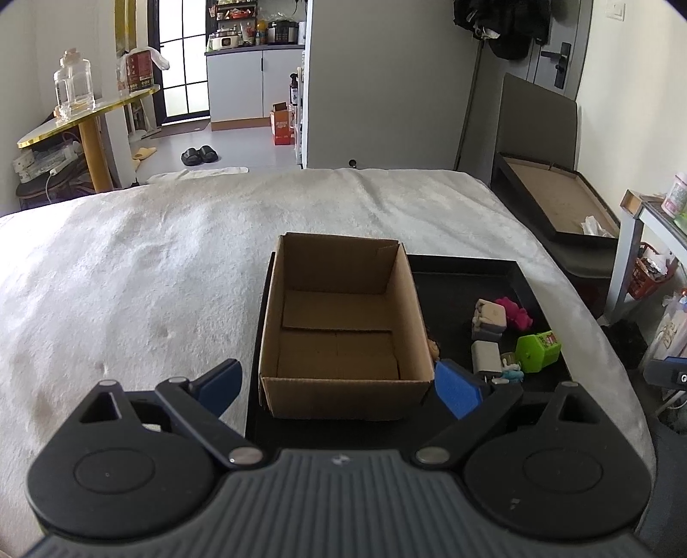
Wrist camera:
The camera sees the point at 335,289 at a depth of 40.3 centimeters.
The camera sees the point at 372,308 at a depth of 39.9 centimeters.
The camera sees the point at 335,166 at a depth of 163.3 centimeters.
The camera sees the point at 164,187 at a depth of 67.6 centimeters.
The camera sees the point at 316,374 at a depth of 32.9 centimeters.
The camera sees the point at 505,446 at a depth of 5.7 centimeters.
